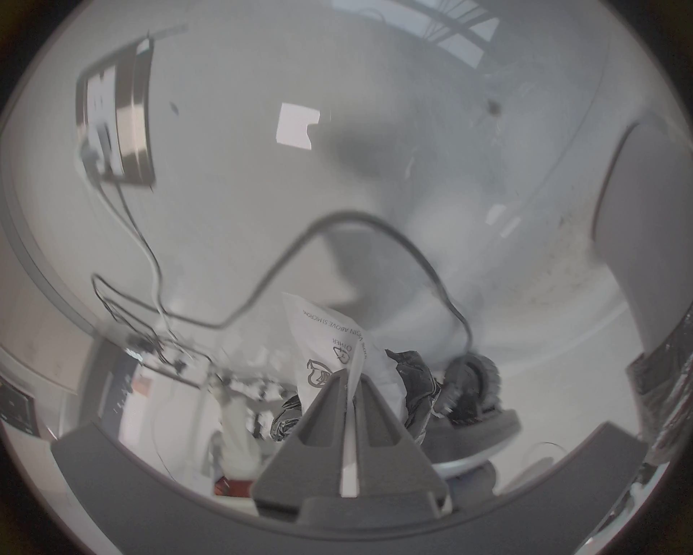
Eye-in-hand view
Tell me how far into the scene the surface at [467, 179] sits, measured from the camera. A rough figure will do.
Approximately 0.10 metres.
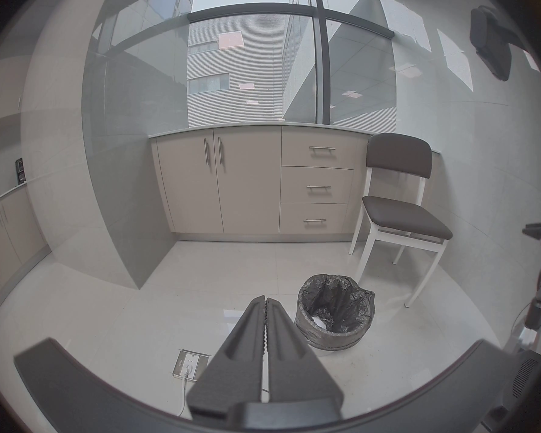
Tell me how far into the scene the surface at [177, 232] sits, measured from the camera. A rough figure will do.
Approximately 1.04 metres.
